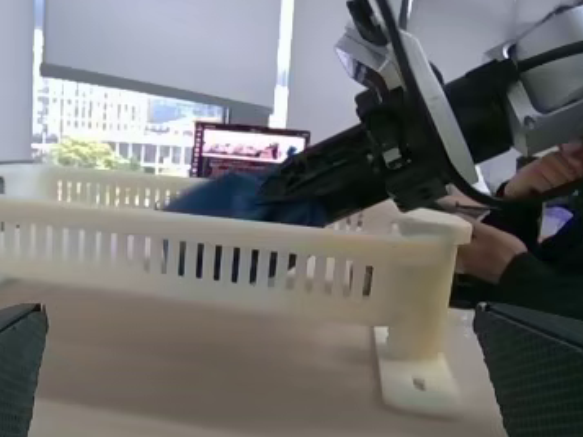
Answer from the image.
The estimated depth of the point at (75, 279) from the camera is 32.1 centimetres.
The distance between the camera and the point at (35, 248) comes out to 31.7 centimetres.
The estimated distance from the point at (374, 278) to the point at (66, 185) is 31.5 centimetres.
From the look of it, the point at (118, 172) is 51.4 centimetres from the camera.
